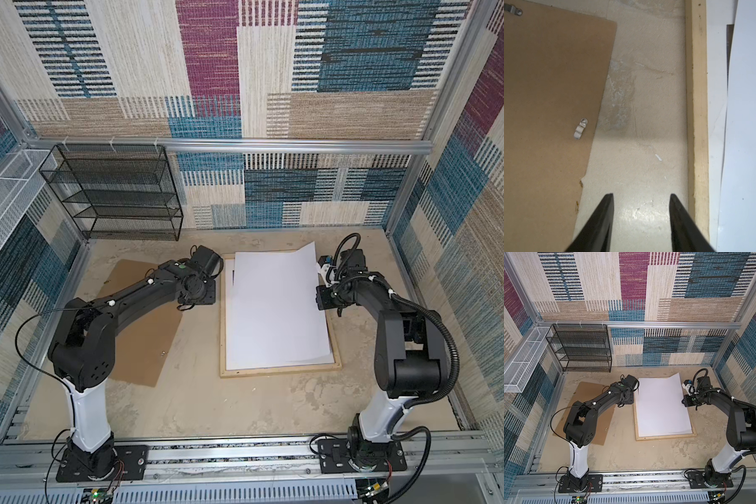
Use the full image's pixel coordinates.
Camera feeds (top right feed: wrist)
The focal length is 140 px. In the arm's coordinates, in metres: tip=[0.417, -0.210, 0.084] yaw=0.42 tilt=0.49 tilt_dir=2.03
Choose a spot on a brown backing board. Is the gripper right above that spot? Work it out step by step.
Brown backing board: at (522, 109)
Where the gripper would land: (640, 171)
Offset right in the image ≈ -0.136 m
Offset up in the image ≈ 0.067 m
Image right, in the arm's axes = (cos(yaw), sin(yaw)) = (cos(0.42), sin(0.42)) = (0.913, 0.408)
Image up, in the arm's axes = (-sin(yaw), cos(yaw)) = (-0.408, 0.913)
Move = offset right × image right + offset up × image up = -0.136 × (0.913, 0.408) + 0.067 × (-0.408, 0.913) = (-0.152, 0.006) m
New position = tip + move = (0.417, -0.210) + (-0.152, 0.006) = (0.265, -0.204) m
Length of the move = √((-0.152)² + 0.006²) = 0.152 m
Lined up (within 0.02 m)? 0.152 ≥ 0.02, so no
